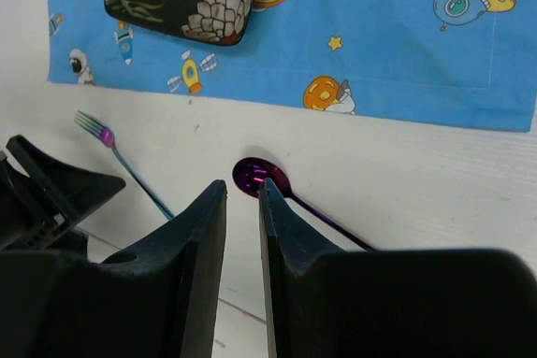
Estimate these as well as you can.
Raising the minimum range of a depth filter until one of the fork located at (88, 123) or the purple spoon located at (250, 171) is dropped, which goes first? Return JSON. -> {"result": "the purple spoon"}
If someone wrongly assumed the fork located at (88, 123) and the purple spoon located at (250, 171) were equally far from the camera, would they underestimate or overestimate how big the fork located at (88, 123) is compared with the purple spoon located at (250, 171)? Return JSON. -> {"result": "underestimate"}
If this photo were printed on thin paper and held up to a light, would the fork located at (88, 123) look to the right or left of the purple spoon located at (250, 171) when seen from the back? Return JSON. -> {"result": "right"}
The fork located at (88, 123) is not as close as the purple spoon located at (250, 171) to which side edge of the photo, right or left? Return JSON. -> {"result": "right"}
